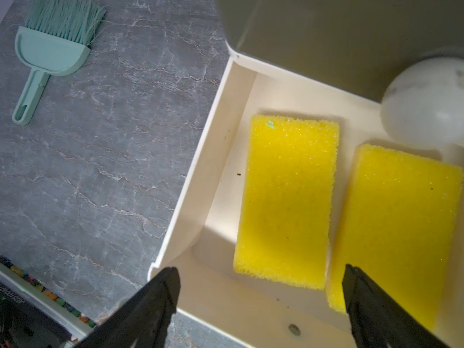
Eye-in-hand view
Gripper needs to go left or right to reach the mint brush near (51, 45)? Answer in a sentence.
With respect to the fingers, the mint brush near (51, 45) is located on the left.

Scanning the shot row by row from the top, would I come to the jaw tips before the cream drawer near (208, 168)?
Nope.

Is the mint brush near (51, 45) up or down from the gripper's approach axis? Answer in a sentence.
In the gripper's frame, the vertical direction toward the mint brush near (51, 45) is up.

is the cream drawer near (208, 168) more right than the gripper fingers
nope

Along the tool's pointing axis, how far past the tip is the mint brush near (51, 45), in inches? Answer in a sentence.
The mint brush near (51, 45) lies ahead of the gripper tips, along the gripper axis, by 11 inches.

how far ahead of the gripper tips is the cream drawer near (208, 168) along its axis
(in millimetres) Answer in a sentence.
The gripper's remaining advance to be level with the cream drawer near (208, 168) is 64 millimetres.

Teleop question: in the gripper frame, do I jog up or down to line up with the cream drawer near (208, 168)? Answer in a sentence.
To aim directly at the cream drawer near (208, 168), the end effector must shift, in its own frame, up.

